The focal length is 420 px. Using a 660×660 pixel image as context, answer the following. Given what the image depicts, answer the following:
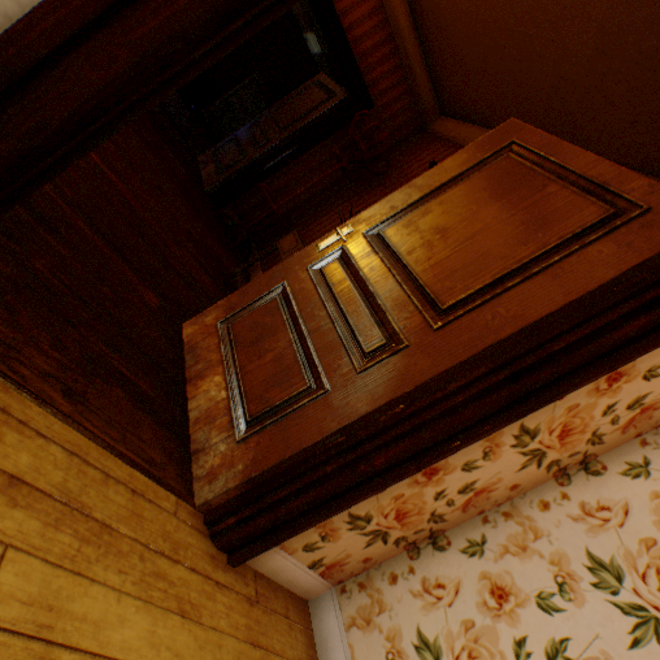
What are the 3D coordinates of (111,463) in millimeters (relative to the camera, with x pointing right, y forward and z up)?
(-761, 1400, -465)

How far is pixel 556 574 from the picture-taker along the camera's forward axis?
1.73m

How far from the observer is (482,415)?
62.7 inches

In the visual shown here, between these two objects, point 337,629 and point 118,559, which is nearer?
point 118,559

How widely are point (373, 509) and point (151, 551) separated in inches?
36.3

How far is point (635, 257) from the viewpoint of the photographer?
1.54 meters

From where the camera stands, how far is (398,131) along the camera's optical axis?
5787 millimetres

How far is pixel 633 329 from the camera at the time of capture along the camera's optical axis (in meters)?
1.52

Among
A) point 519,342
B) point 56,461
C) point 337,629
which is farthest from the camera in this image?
point 337,629

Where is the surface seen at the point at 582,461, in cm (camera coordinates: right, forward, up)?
(120, 199, -63)

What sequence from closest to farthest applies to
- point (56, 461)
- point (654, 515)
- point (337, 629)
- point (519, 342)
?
point (56, 461) → point (519, 342) → point (654, 515) → point (337, 629)

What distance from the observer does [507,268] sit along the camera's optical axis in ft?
5.75

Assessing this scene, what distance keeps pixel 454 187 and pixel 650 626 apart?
2040 mm

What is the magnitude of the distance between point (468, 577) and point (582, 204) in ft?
5.62

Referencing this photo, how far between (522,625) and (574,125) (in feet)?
11.7

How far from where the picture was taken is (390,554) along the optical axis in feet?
6.77

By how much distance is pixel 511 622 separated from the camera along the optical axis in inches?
66.3

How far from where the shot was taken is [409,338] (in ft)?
5.76

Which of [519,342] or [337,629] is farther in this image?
[337,629]

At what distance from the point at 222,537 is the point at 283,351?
2.83 feet

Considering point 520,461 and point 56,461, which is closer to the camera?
point 56,461

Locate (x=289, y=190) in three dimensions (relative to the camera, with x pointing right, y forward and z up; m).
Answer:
(-0.58, 5.85, 1.91)

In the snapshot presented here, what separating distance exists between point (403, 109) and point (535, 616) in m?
5.69
